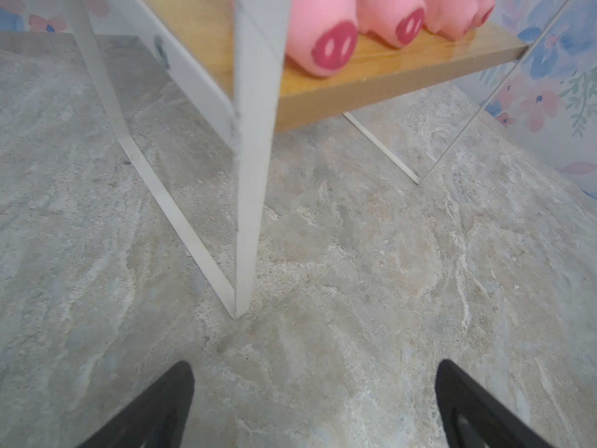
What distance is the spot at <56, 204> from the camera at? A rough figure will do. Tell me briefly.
About 0.21 m from the camera.
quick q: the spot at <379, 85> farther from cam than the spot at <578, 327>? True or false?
False
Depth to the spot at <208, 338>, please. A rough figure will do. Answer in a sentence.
Its depth is about 0.18 m.
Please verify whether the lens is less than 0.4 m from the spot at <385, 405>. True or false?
True
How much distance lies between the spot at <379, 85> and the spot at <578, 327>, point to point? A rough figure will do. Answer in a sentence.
It comes to 0.38 m.
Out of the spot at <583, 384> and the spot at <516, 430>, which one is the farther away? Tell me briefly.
Looks like the spot at <583, 384>.
